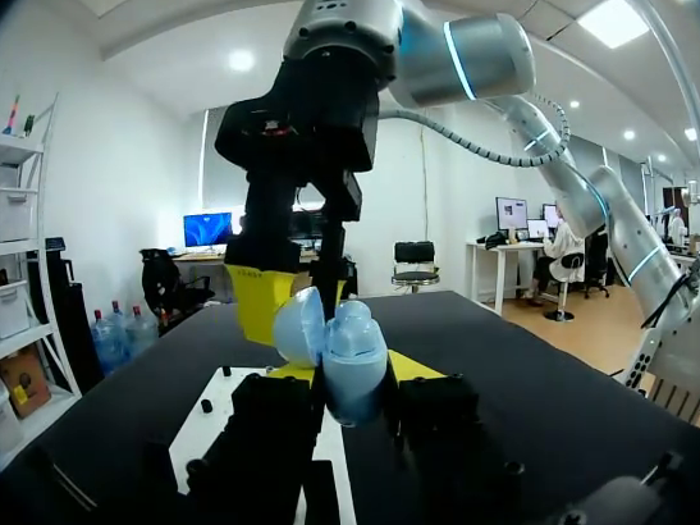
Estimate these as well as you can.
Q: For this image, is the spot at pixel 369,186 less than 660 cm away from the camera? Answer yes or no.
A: yes
